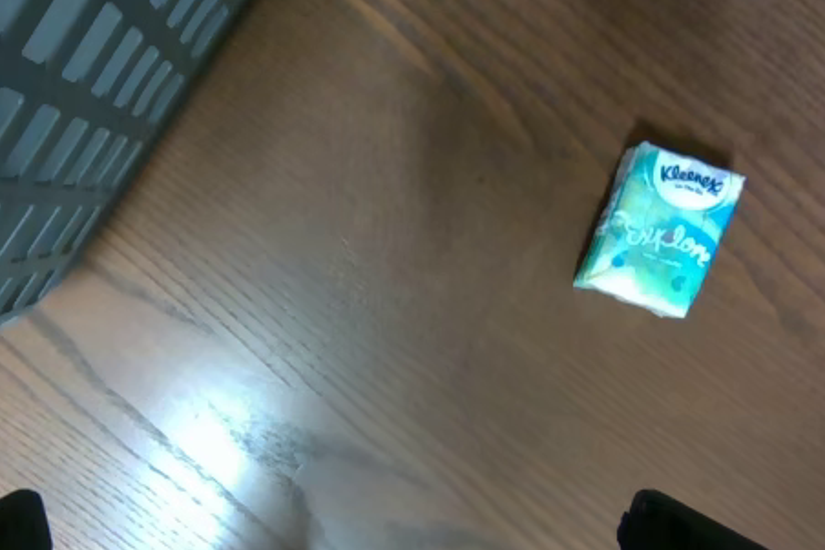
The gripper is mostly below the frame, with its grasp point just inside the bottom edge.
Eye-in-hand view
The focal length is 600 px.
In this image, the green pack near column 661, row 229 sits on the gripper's right.
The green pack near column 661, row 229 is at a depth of 28.2 cm.
